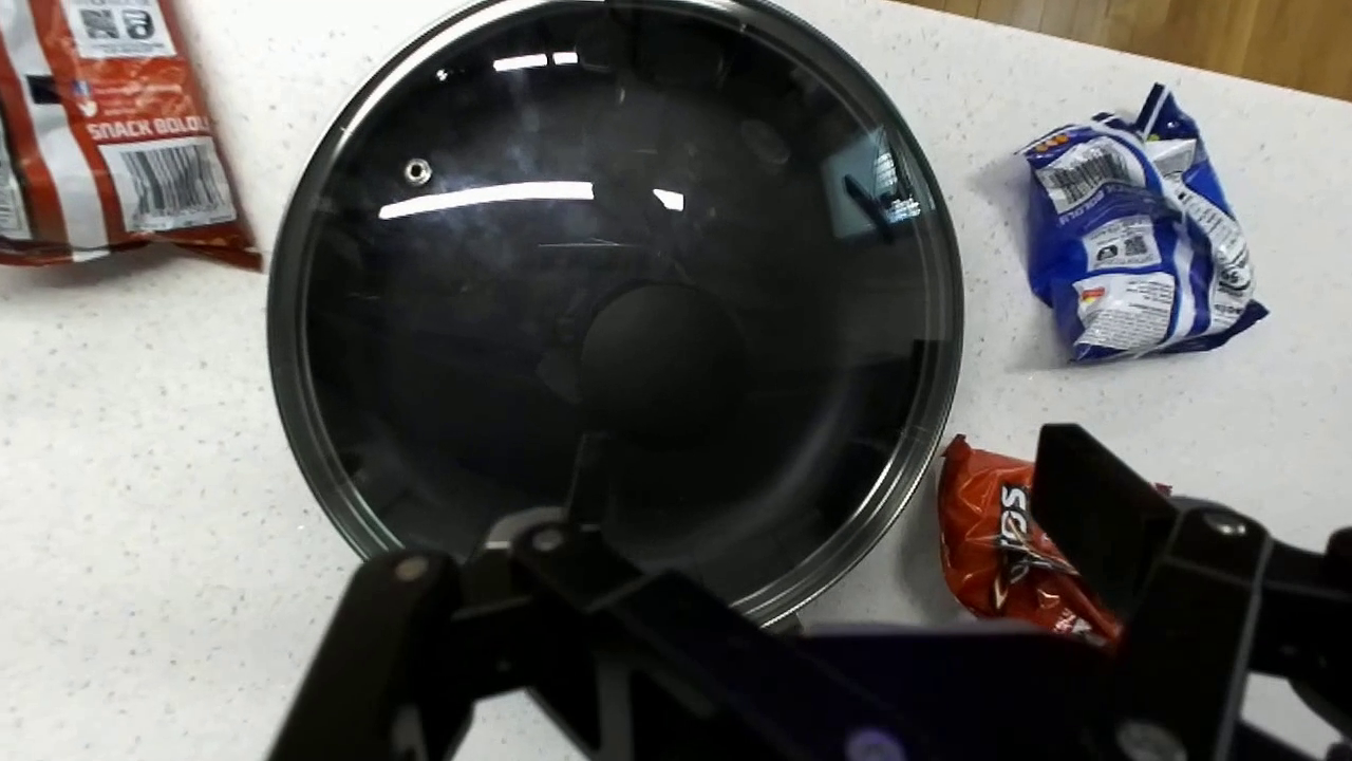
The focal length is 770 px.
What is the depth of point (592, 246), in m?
0.338
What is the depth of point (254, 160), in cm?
32.9
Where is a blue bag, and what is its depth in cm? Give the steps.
Pixel: (1147, 237)
Edge pixels: (1079, 122), (1177, 352)
Span in pixels = √((1177 − 1079)² + (352 − 122)²) = 250 px
True span ≈ 12.2 cm
Depth = focal length × true span ÷ span in pixels = 770 × 12.2 ÷ 250 = 37.6 cm
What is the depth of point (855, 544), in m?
0.355
